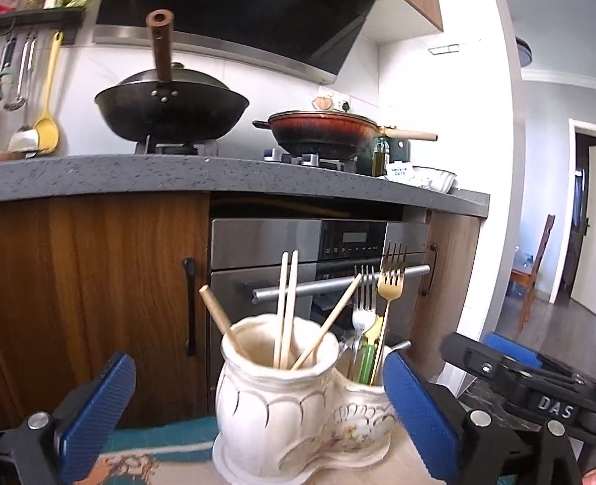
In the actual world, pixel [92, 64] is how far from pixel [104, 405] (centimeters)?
99 cm.
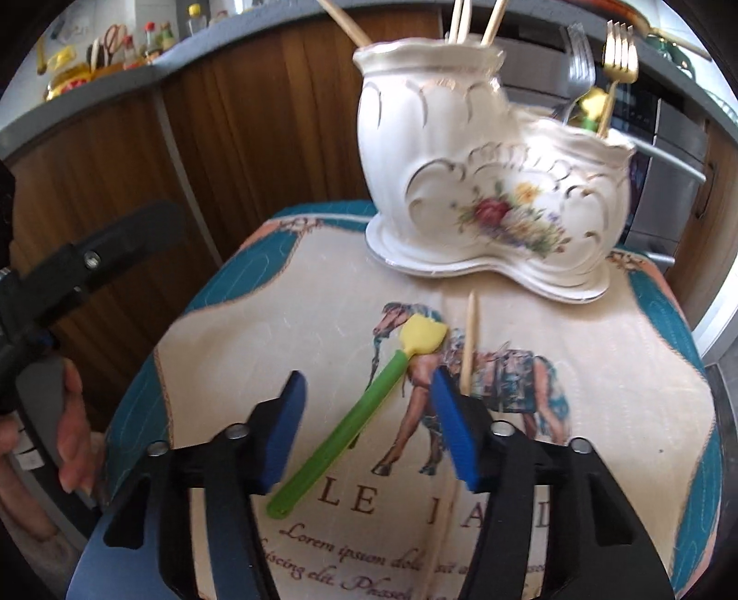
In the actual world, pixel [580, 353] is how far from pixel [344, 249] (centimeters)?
19 cm.
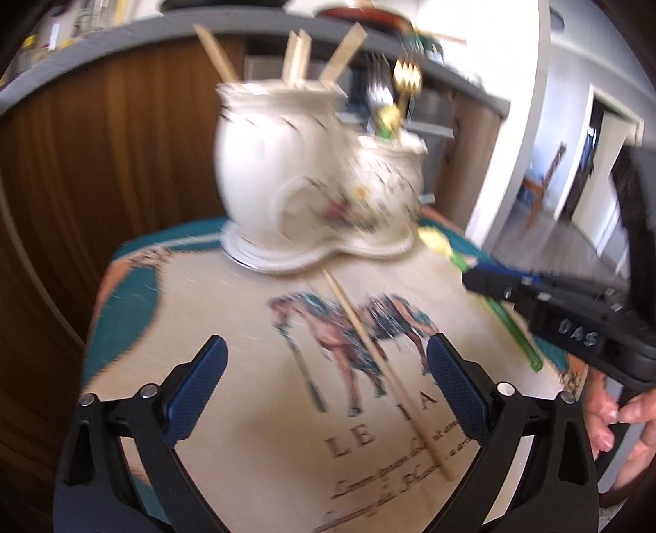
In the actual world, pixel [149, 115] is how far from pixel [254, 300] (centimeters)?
32 cm.
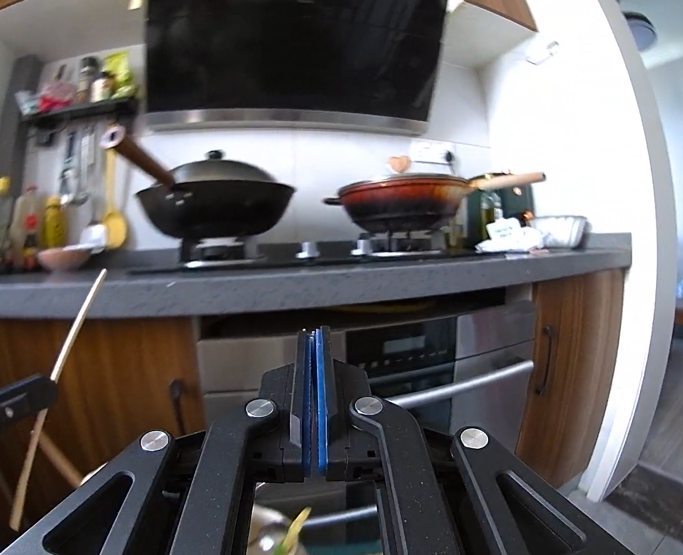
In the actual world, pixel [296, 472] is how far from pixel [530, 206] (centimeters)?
117 cm.
